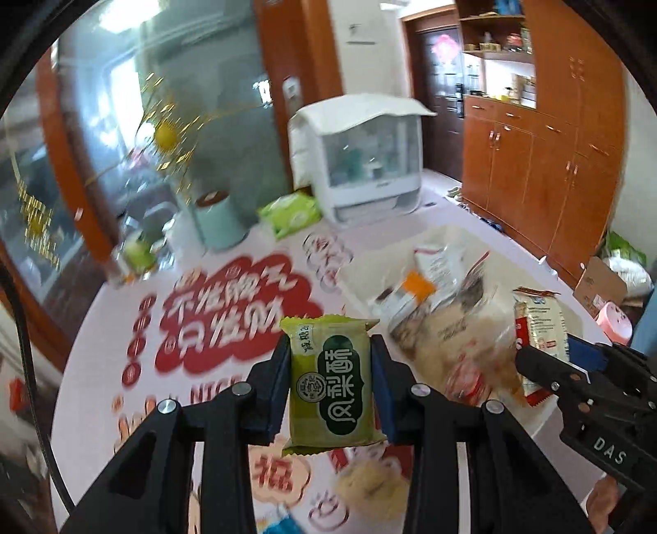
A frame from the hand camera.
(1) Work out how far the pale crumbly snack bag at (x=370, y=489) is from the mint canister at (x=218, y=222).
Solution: Approx. 23.5 inches.
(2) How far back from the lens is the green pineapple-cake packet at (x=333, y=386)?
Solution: Approx. 4.0 inches.
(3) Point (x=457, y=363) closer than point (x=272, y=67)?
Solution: Yes.
